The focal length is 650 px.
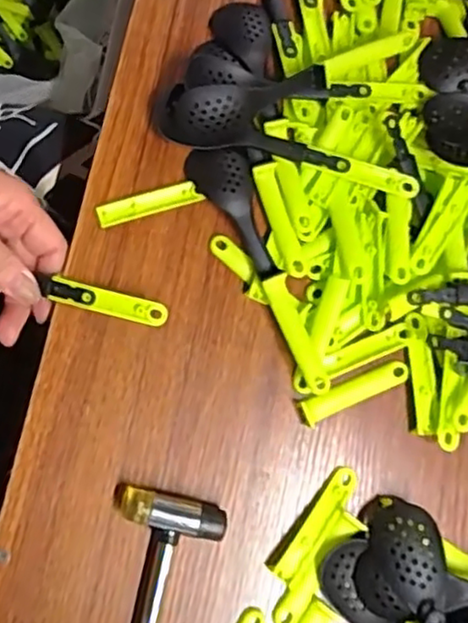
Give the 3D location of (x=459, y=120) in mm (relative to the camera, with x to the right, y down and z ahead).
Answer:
(157, -134, 456)

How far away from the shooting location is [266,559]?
420mm

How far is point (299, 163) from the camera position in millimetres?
431

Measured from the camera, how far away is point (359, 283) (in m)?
0.426

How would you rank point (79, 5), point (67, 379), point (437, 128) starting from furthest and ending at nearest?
point (79, 5) → point (437, 128) → point (67, 379)

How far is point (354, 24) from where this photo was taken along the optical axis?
0.458 meters

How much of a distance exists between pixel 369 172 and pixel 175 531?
0.251m

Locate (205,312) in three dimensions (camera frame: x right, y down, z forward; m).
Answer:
(-0.019, -0.001, 0.427)

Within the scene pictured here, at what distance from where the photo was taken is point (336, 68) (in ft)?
1.403

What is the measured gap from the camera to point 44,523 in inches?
15.72

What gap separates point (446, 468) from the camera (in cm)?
44.3

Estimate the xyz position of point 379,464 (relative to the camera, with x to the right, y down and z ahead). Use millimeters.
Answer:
(90, 93, 435)

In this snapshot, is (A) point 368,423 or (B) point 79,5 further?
(B) point 79,5

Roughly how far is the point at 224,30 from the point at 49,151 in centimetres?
16.5

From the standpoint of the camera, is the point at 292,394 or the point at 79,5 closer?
the point at 292,394

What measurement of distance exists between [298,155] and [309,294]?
9.2 centimetres

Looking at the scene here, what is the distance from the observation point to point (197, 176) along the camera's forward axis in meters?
0.427

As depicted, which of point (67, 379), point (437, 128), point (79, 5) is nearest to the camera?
point (67, 379)

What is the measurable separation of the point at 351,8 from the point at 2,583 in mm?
440

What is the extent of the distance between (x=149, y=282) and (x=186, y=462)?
113 mm

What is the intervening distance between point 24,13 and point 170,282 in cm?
58.5

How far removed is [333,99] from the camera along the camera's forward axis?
0.439m

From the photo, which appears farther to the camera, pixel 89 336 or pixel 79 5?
pixel 79 5
